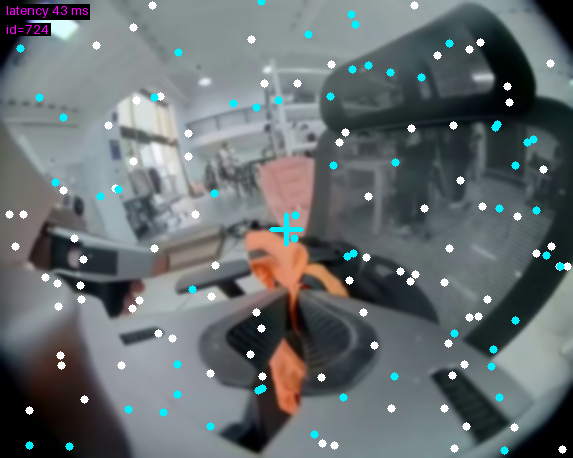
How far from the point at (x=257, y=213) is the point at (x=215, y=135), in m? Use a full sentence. The Euclidean distance from the point at (x=215, y=135) to the point at (x=257, y=213) measures 6.33 m.
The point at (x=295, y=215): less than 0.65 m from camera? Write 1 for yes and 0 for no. 0
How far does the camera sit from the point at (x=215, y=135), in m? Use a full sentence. Relative to the camera, the point at (x=215, y=135) sits at a depth of 5.70 m.
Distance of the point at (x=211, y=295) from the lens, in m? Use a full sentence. Relative to the camera, the point at (x=211, y=295) sits at a depth of 1.18 m.
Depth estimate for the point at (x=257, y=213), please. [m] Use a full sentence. The point at (x=257, y=213) has a depth from the camera of 2.15 m.
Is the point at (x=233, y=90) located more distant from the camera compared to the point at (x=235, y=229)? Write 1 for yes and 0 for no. 1
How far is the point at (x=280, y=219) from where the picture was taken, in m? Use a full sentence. The photo places the point at (x=280, y=219) at a depth of 1.11 m.
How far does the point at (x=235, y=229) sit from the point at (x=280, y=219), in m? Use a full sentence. The vector from the point at (x=280, y=219) to the point at (x=235, y=229) has a length of 1.10 m.
